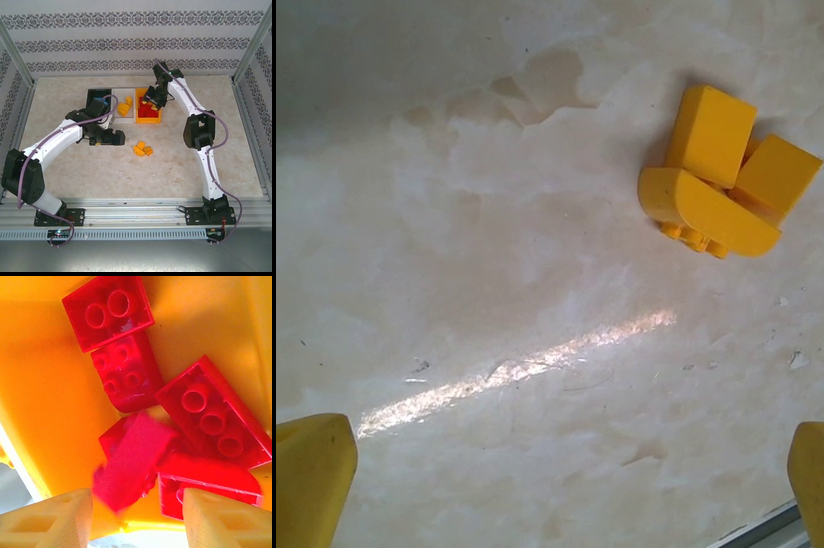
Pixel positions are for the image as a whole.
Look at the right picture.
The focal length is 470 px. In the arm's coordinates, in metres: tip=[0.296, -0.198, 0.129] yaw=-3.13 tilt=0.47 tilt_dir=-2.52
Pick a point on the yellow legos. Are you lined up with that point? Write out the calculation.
Yellow legos: pixel (725, 180)
Going straight down, the gripper lands at: (466, 303)
Offset right in the picture ≈ 0.117 m
Offset up in the picture ≈ 0.053 m
Picture right, in the arm's axes = (cos(yaw), sin(yaw)) = (cos(-3.13), sin(-3.13)) = (-1.000, -0.012)
Picture up, in the arm's axes = (-sin(yaw), cos(yaw)) = (0.012, -1.000)
Move = offset right × picture right + offset up × picture up = 0.117 × (-1.000, -0.012) + 0.053 × (0.012, -1.000) = (-0.116, -0.054) m
New position = tip + move = (0.296, -0.198) + (-0.116, -0.054) = (0.180, -0.252) m
Length of the move = √((-0.116)² + (-0.054)²) = 0.128 m
Lined up (within 0.02 m)? 0.128 ≥ 0.02, so no
